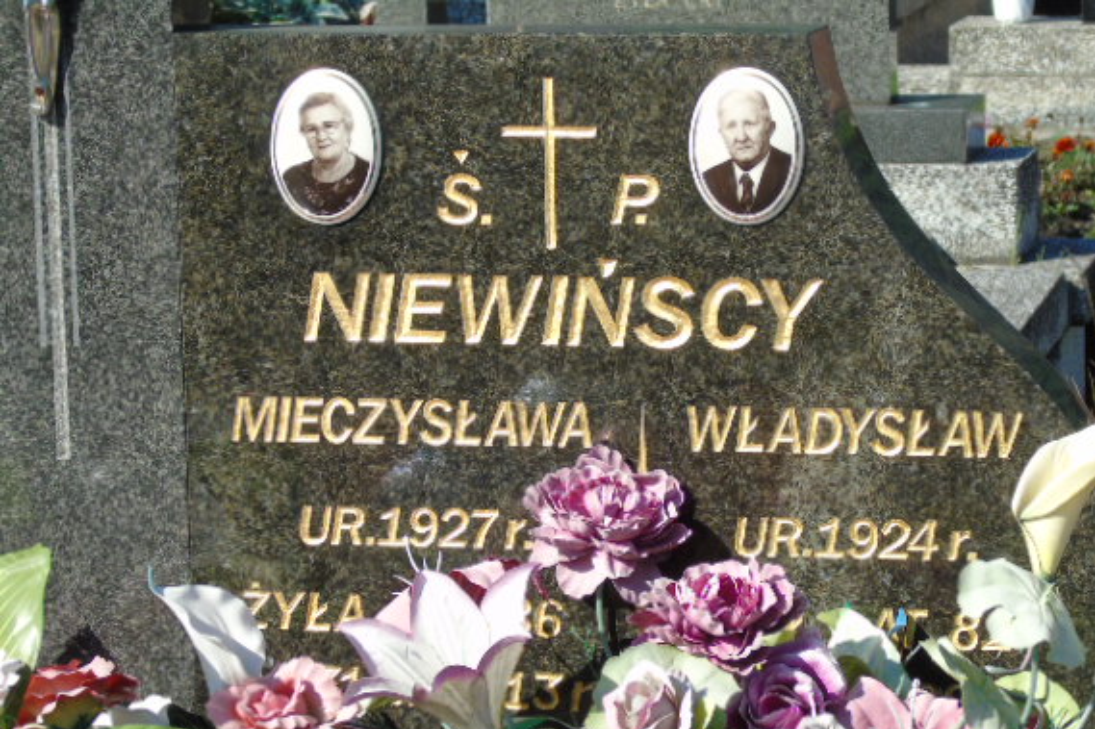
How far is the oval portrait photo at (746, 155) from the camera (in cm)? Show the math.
Opposite edges: (746, 67), (746, 224)
Real span ≈ 11.9 cm
Apparent span = 224 − 67 = 157 px
Focal length ≈ 4400 px
Distance from the camera = focal length × real span ÷ apparent span = 4400 × 11.9 ÷ 157 = 333.5 cm
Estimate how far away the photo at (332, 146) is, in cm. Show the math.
Opposite edges: (325, 68), (325, 225)
Real span ≈ 11.9 cm
Apparent span = 225 − 68 = 157 px
Distance from the camera = focal length × real span ÷ apparent span = 4400 × 11.9 ÷ 157 = 333.5 cm
